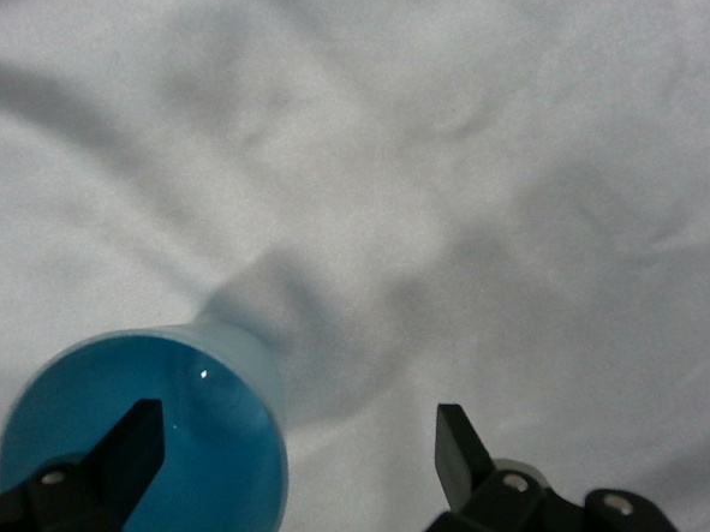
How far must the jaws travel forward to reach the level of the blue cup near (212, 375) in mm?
38
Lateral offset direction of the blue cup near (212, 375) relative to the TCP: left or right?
left
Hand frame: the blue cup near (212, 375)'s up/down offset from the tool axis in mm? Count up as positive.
+4
